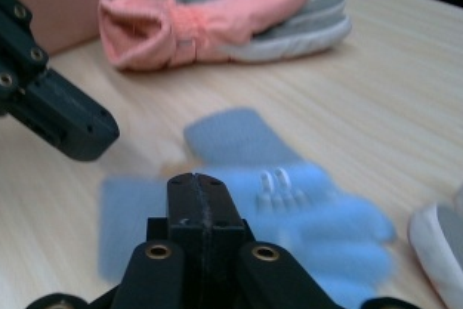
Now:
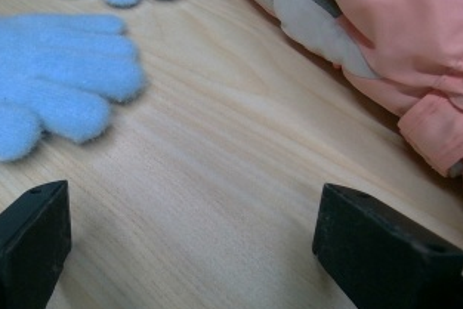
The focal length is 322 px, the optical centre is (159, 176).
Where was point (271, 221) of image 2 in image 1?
out of view
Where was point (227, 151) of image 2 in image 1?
out of view
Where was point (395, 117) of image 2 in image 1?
out of view
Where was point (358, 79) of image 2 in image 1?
out of view
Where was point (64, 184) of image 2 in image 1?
on the gripper
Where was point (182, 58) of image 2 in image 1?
out of view
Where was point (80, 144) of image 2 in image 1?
out of view
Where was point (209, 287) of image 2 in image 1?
out of view
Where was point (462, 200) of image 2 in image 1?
out of view
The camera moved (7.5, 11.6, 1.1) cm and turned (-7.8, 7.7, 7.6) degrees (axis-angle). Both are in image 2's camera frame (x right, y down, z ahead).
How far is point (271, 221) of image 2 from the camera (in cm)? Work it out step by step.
Match in image 1: out of view, so can't triangulate
Estimated depth ≈ 10.8 cm
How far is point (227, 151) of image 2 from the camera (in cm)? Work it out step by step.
Match in image 1: out of view, so can't triangulate
Estimated depth ≈ 12.2 cm
